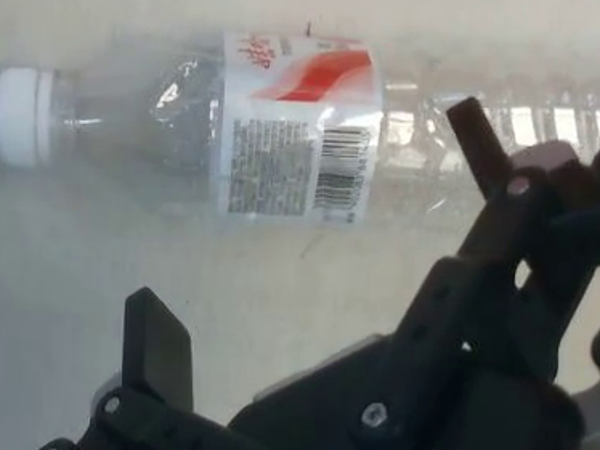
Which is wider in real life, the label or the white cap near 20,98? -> label
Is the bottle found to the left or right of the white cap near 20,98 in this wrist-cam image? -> right
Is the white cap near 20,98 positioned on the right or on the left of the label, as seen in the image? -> left
